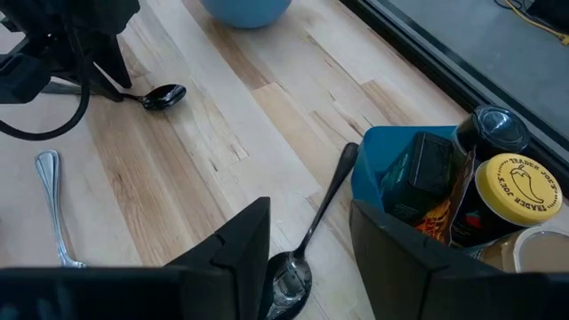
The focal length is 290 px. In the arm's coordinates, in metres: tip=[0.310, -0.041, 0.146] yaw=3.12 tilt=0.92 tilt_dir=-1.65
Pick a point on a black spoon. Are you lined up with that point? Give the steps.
Black spoon: pixel (287, 285)
Spot straight below the gripper: (284, 279)
Gap right in the picture ≈ 0.002 m
Gap up in the picture ≈ -0.004 m
Picture right, in the arm's axes = (cos(yaw), sin(yaw)) = (cos(3.12), sin(3.12)) = (-1.000, 0.022)
Picture up, in the arm's axes = (-sin(yaw), cos(yaw)) = (-0.022, -1.000)
Move = gap right * picture right + gap up * picture up = 0.002 * (-1.000, 0.022) + (-0.004) * (-0.022, -1.000) = (-0.002, 0.004) m
Target = tip + move = (0.310, -0.041) + (-0.002, 0.004) = (0.308, -0.037) m
Length of the move = sqrt((-0.002)^2 + 0.004^2) = 0.004 m
Lined up (within 0.02 m)? 0.004 < 0.02, so yes
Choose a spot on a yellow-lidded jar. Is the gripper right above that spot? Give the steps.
Yellow-lidded jar: pixel (512, 200)
Spot straight below the gripper: (284, 279)
Gap right in the picture ≈ 0.138 m
Gap up in the picture ≈ 0.034 m
Picture right, in the arm's axes = (cos(yaw), sin(yaw)) = (cos(3.12), sin(3.12)) = (-1.000, 0.022)
Picture up, in the arm's axes = (-sin(yaw), cos(yaw)) = (-0.022, -1.000)
Move = gap right * picture right + gap up * picture up = 0.138 * (-1.000, 0.022) + 0.034 * (-0.022, -1.000) = (-0.139, -0.031) m
Target = tip + move = (0.310, -0.041) + (-0.139, -0.031) = (0.171, -0.072) m
Length of the move = sqrt((-0.139)^2 + (-0.031)^2) = 0.142 m
Lined up (within 0.02 m)? 0.142 >= 0.02, so no
